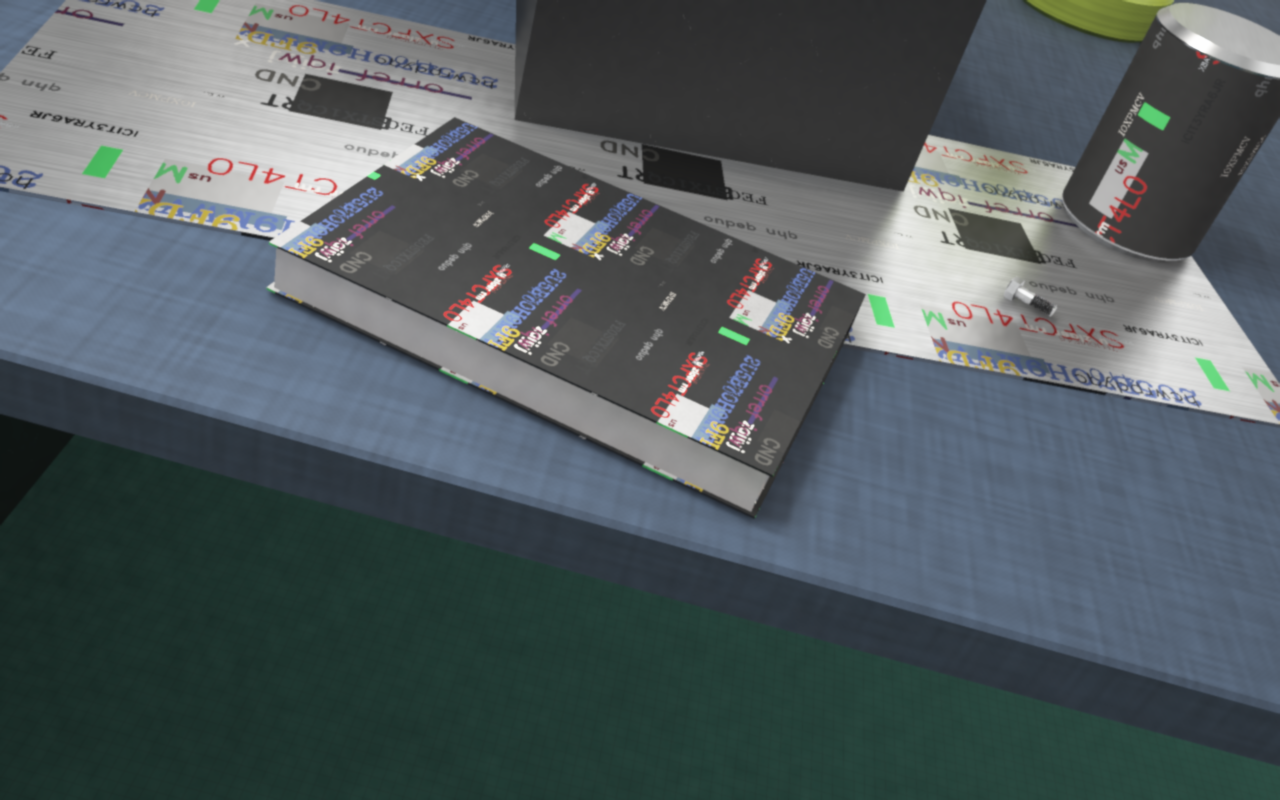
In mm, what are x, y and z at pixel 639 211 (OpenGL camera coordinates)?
(0, 77, -489)

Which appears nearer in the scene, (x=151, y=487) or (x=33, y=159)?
(x=33, y=159)

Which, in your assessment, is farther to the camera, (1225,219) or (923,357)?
(1225,219)

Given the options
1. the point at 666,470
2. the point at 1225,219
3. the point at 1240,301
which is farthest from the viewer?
the point at 1225,219

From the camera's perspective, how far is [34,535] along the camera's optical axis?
49.77 inches

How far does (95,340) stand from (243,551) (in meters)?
0.979

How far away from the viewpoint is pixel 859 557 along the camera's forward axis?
1.299 ft

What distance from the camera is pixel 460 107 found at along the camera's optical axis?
56.4cm

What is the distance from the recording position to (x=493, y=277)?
1.407ft

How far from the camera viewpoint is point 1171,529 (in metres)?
0.449

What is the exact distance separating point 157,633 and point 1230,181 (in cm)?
105.3

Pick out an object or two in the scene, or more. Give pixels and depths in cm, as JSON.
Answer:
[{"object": "bolt", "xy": [1028, 296], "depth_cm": 54.3}, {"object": "can", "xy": [1177, 133], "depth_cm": 57.1}]

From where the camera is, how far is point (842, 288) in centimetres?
48.1

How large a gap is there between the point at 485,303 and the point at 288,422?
0.260ft

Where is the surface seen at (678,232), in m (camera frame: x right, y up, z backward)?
(0.016, 0.068, -0.484)

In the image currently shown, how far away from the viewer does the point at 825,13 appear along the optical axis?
0.544m

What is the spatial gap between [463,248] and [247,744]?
2.815ft

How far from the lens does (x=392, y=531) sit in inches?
54.63
